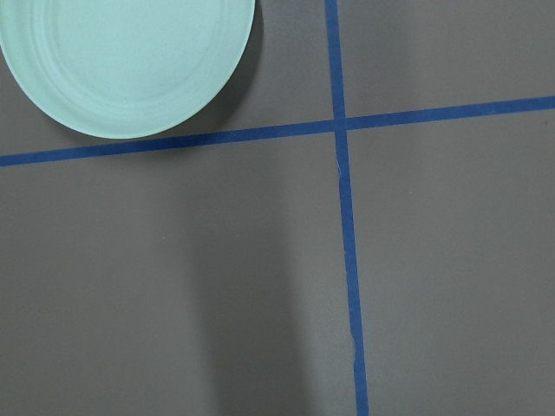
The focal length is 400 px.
Question: What's the depth of the spot at pixel (x=277, y=191) in this frame, in inches?
Answer: Roughly 13.9 inches.

Question: How far does the camera sit from the spot at pixel (x=40, y=136), in inches?
Answer: Estimated at 14.9 inches.

Question: how far away is the spot at pixel (x=230, y=223) from the camera in this shot
Report lengths in inches.
Answer: Its depth is about 14.2 inches.

Question: Camera-to-spot at pixel (x=192, y=185) range, in inches?
Answer: That's 14.3 inches.

Question: How far back from the lens is the spot at pixel (x=474, y=307), in inches?
Answer: The depth is 13.4 inches.

